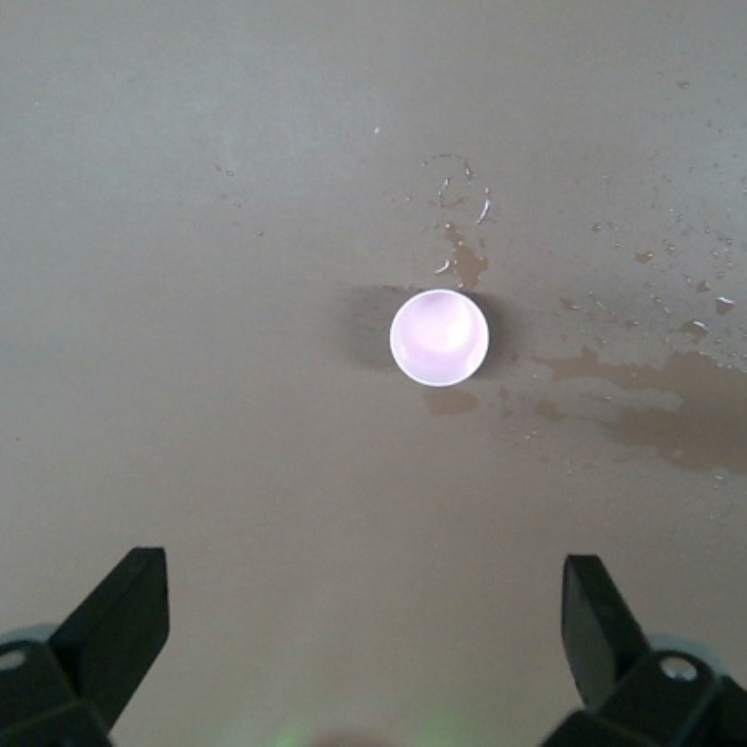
Planning a pinch grasp on the pink cup: how wide is it in millimetres? Just the number.
=> 83
How far away from the viewer does the pink cup sit in millimetres? Just the number.
=> 595
